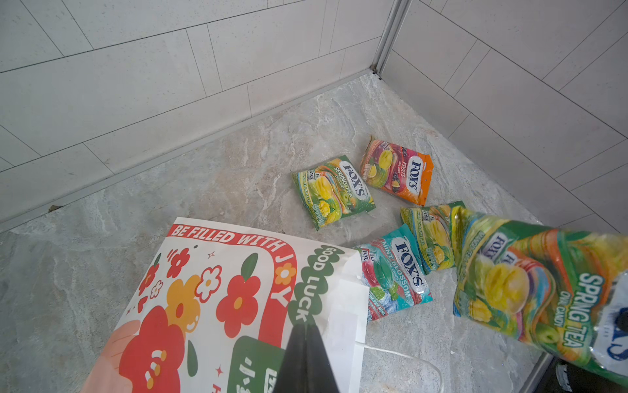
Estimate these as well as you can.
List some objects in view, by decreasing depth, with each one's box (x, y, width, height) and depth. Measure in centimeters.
1. red orange candy bag: [360, 136, 73, 70], 49.6 cm
2. teal candy bag: [354, 224, 79, 97], 38.5 cm

